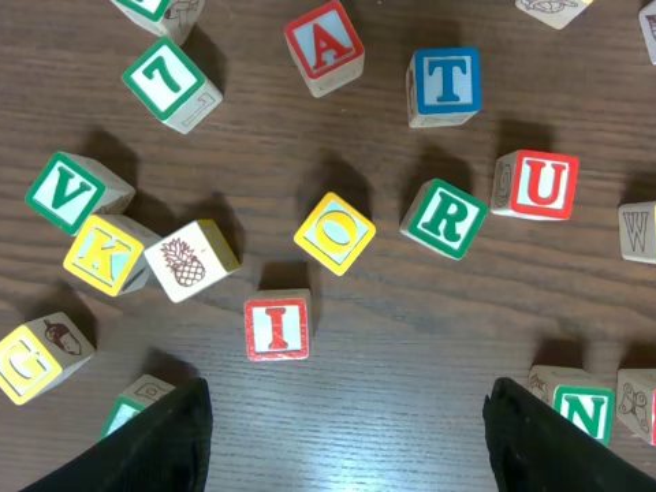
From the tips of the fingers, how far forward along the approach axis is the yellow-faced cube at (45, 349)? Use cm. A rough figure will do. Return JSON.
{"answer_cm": 10}
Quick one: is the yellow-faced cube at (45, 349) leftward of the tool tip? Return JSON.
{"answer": true}
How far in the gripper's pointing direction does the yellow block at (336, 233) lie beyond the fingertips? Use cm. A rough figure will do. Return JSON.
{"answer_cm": 12}
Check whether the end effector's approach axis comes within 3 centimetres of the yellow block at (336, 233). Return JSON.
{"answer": true}
